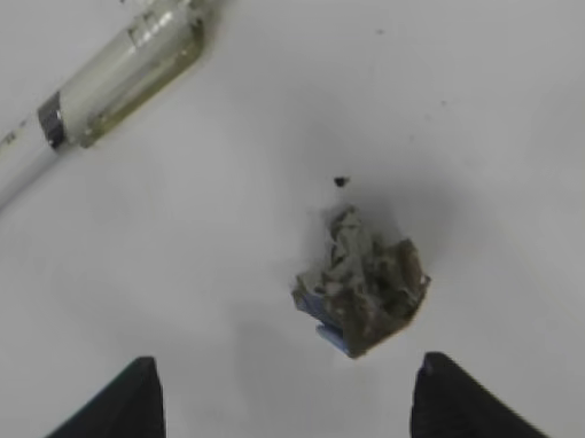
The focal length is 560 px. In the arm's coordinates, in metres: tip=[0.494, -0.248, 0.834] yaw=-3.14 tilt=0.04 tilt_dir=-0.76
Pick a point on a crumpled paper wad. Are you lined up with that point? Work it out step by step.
Crumpled paper wad: at (363, 292)
Where the gripper would land: (286, 277)
Error right in the image ≈ 0.019 m
Error up in the image ≈ 0.008 m (measured parallel to the ground, though from here the point appears below the landing spot)
Image right, in the arm's axes = (cos(yaw), sin(yaw)) = (cos(-3.14), sin(-3.14)) = (-1.000, -0.002)
Image up, in the arm's axes = (-sin(yaw), cos(yaw)) = (0.002, -1.000)
Move = error right × image right + error up × image up = 0.019 × (-1.000, -0.002) + 0.008 × (0.002, -1.000) = (-0.019, -0.008) m
Goal = tip + move = (0.494, -0.248) + (-0.019, -0.008) = (0.475, -0.256) m
Length of the move = √((-0.019)² + (-0.008)²) = 0.021 m
Lined up (within 0.02 m)? 0.021 ≥ 0.02, so no
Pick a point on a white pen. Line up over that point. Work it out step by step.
White pen: at (71, 109)
Where the gripper would land: (286, 277)
Error right in the image ≈ -0.053 m
Error up in the image ≈ 0.048 m
Image right, in the arm's axes = (cos(yaw), sin(yaw)) = (cos(-3.14), sin(-3.14)) = (-1.000, -0.002)
Image up, in the arm's axes = (-sin(yaw), cos(yaw)) = (0.002, -1.000)
Move = error right × image right + error up × image up = -0.053 × (-1.000, -0.002) + 0.048 × (0.002, -1.000) = (0.053, -0.048) m
Goal = tip + move = (0.494, -0.248) + (0.053, -0.048) = (0.547, -0.296) m
Length of the move = √(0.053² + (-0.048)²) = 0.072 m
Already lined up (within 0.02 m)? 0.072 ≥ 0.02, so no
